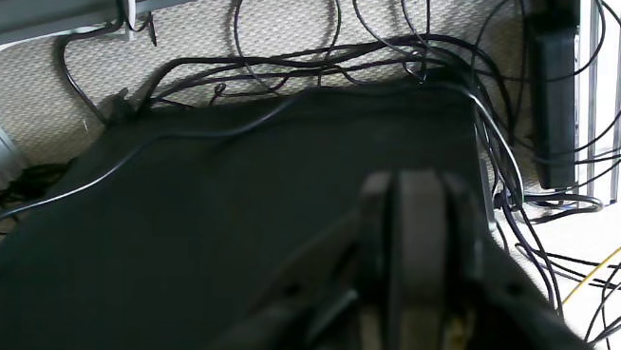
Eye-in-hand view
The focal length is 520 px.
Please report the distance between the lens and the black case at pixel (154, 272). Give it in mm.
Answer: 446 mm
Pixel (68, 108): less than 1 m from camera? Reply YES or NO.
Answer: YES
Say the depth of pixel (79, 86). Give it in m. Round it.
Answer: 0.77 m
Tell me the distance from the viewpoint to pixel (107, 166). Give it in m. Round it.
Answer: 0.63 m
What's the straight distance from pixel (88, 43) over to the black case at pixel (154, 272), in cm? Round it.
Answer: 40 cm
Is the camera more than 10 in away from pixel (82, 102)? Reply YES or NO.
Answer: YES
